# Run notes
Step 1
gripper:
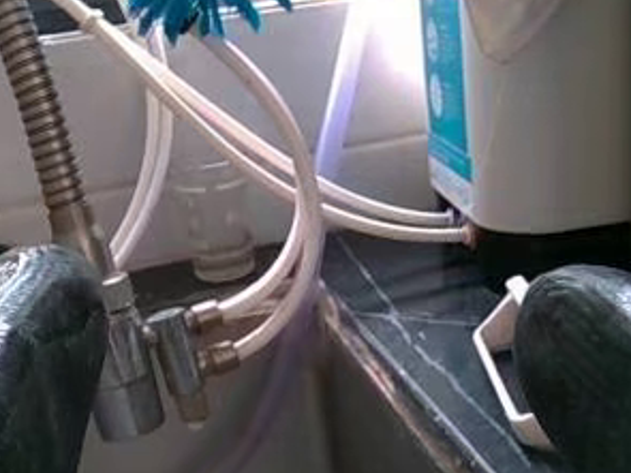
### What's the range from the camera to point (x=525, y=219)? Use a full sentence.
In this image, the depth of point (x=525, y=219) is roughly 347 mm.

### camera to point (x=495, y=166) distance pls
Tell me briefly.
The camera sees point (x=495, y=166) at a depth of 347 mm.

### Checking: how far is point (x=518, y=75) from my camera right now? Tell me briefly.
Point (x=518, y=75) sits 323 mm from the camera.

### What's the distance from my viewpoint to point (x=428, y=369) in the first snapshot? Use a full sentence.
From where the picture was taken, point (x=428, y=369) in the first snapshot is about 307 mm away.

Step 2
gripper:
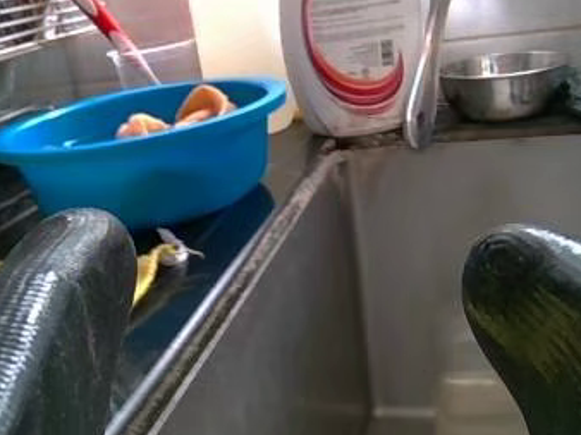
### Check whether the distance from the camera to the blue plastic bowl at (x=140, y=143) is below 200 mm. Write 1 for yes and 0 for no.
0

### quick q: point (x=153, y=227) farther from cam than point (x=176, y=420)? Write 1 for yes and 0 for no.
1

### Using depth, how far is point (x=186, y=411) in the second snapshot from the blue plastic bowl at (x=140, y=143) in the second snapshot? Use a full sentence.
In the real scene, point (x=186, y=411) in the second snapshot and the blue plastic bowl at (x=140, y=143) in the second snapshot are separated by 132 mm, point to point.

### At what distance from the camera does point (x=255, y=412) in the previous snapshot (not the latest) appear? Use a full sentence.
The estimated depth of point (x=255, y=412) in the previous snapshot (not the latest) from the camera is 416 mm.

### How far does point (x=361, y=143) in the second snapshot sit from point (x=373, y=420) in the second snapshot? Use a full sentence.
From point (x=373, y=420) in the second snapshot to point (x=361, y=143) in the second snapshot it is 217 mm.

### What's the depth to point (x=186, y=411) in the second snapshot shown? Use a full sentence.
From where the picture was taken, point (x=186, y=411) in the second snapshot shown is about 226 mm away.

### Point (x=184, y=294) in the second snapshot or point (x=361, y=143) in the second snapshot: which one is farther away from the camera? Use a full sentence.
Depth comparison of point (x=184, y=294) in the second snapshot and point (x=361, y=143) in the second snapshot: the farther is point (x=361, y=143) in the second snapshot.

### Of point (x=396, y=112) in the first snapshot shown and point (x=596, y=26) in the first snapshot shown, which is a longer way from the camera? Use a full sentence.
Of point (x=396, y=112) in the first snapshot shown and point (x=596, y=26) in the first snapshot shown, the more remote from the camera is point (x=396, y=112) in the first snapshot shown.

